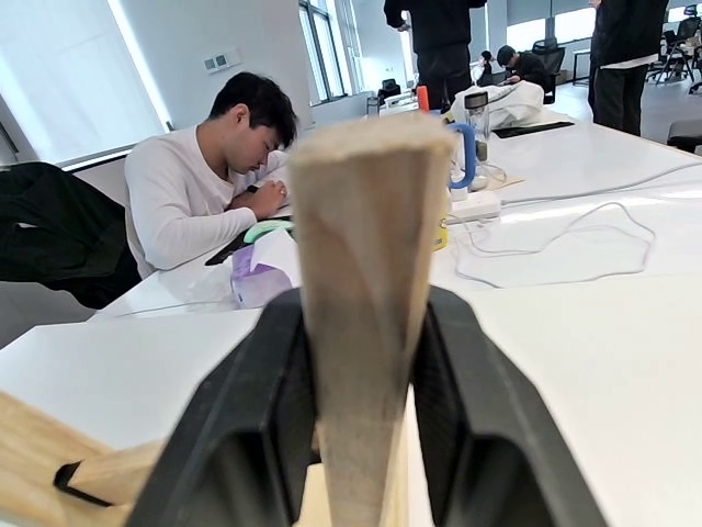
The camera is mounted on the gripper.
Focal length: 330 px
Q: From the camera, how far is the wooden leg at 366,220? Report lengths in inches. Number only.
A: 2.3
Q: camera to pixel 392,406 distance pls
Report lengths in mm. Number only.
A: 78
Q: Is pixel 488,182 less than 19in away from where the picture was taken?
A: No.
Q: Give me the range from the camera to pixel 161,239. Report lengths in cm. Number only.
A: 74.5
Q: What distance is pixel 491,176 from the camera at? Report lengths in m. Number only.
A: 0.845
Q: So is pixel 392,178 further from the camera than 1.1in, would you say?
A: Yes.
